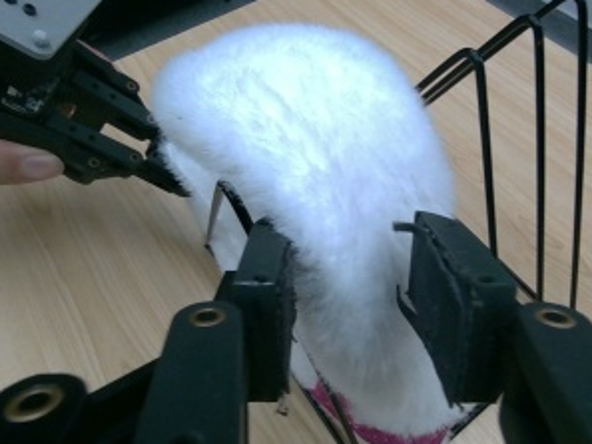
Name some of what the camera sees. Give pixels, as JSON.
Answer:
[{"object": "fur", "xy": [313, 150]}]

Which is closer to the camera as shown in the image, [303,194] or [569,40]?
[303,194]

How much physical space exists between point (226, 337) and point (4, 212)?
35.3cm

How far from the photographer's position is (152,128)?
0.252 m

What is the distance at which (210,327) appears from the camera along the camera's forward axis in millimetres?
65

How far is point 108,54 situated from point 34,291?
134.8 centimetres

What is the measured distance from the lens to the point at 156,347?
0.913 feet

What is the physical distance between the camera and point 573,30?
1.241 metres

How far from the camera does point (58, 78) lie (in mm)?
219

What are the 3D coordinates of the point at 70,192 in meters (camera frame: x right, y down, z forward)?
(-0.177, -0.024, 0.349)

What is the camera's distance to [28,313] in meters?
0.296

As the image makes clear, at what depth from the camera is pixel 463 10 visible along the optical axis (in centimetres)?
44.2

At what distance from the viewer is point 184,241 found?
318 millimetres

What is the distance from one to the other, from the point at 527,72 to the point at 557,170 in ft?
0.375

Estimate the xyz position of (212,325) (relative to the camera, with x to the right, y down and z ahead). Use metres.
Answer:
(-0.013, 0.016, 0.066)

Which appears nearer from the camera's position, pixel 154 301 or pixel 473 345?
pixel 473 345

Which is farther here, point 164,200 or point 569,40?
point 569,40

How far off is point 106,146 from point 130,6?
1.461m
